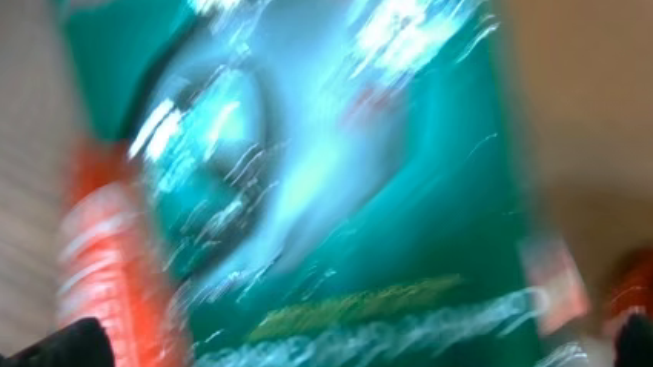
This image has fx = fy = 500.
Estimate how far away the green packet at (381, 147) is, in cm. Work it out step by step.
Physical size ≈ 12.2 cm
Opposite edges: (147, 211), (515, 111)
Apparent size = sqrt((515 - 147)^2 + (211 - 111)^2) = 381 px
Distance = focal length * physical size / apparent size = 500 * 12.2 / 381 = 16.0 cm
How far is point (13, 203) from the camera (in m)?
0.157
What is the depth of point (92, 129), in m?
0.157
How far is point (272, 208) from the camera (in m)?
0.158
